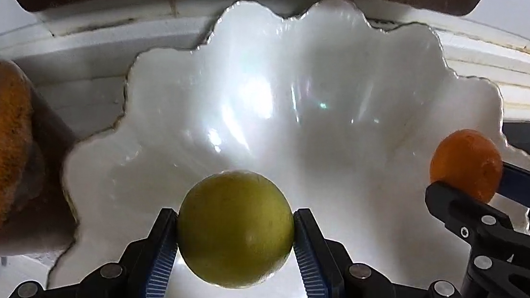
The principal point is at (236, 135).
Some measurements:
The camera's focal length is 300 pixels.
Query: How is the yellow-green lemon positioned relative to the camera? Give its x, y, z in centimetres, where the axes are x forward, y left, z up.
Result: [9.4, 0.0, -2.7]
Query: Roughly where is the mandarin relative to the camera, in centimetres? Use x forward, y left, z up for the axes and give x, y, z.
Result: [11.0, -11.2, -1.1]
